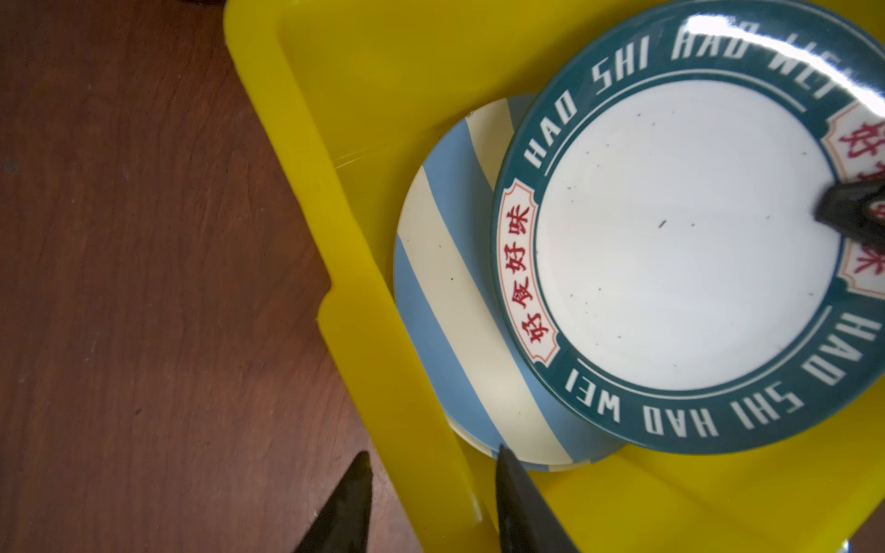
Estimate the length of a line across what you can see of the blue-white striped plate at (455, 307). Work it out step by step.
Actual size ≈ 18.0 cm
Edge pixels: (446, 133), (536, 470)
Apparent size = √((536 − 446)² + (470 − 133)²) = 349 px
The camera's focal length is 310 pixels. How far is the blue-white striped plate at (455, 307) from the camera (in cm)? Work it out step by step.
Depth = focal length × actual size ÷ apparent size = 310 × 18.0 ÷ 349 = 16.0 cm
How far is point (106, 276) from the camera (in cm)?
14.9
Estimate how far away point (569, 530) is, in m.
0.159
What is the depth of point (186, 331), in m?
0.155
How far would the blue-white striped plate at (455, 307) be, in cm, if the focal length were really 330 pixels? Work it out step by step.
Depth = focal length × actual size ÷ apparent size = 330 × 18.0 ÷ 349 = 17.0 cm
